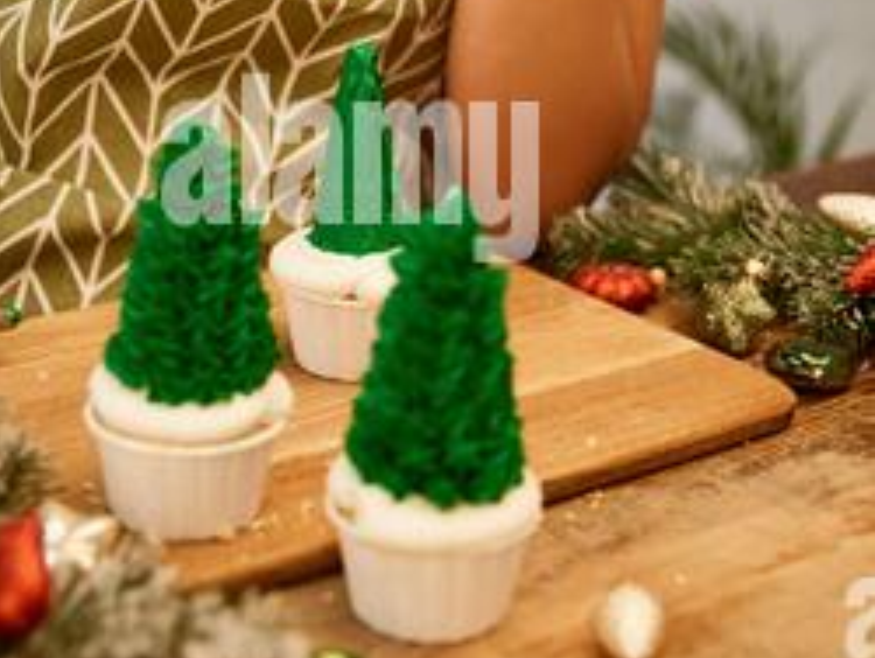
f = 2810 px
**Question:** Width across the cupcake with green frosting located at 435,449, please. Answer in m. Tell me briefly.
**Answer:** 0.051 meters wide.

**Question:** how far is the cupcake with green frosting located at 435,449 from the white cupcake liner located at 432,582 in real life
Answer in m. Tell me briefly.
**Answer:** 0.039 meters or so.

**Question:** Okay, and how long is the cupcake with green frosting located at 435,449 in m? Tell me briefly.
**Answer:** 0.128 meters, roughly.

